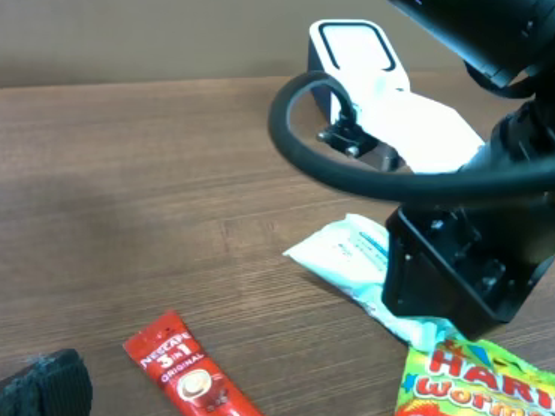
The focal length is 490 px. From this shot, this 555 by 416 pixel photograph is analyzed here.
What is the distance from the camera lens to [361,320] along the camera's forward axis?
31.6 cm

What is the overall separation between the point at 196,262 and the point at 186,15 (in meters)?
0.340

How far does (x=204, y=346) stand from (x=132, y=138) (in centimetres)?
26.3

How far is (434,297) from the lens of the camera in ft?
0.682

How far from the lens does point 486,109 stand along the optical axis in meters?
0.579

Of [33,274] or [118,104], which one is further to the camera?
[118,104]

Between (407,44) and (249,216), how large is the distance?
400 millimetres

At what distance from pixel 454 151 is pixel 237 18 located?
439 millimetres

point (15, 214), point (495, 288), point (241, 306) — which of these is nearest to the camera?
point (495, 288)

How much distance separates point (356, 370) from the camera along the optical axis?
0.937ft

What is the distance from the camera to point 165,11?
56.3cm

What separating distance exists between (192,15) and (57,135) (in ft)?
0.671

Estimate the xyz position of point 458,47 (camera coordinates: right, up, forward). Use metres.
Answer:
(0.062, 0.055, 0.159)

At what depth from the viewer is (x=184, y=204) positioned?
411 millimetres

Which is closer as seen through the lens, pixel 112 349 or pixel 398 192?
pixel 398 192

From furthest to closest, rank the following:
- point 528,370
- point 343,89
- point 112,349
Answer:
1. point 112,349
2. point 528,370
3. point 343,89

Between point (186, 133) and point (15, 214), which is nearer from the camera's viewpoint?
point (15, 214)

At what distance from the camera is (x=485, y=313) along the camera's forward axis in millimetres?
187

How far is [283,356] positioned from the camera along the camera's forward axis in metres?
0.294

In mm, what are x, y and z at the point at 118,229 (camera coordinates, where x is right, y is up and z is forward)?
(-118, -16, 384)

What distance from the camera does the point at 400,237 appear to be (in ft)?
0.675

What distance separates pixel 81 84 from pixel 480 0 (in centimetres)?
53.1

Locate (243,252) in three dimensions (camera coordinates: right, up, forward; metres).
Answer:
(-0.024, -0.033, 0.366)
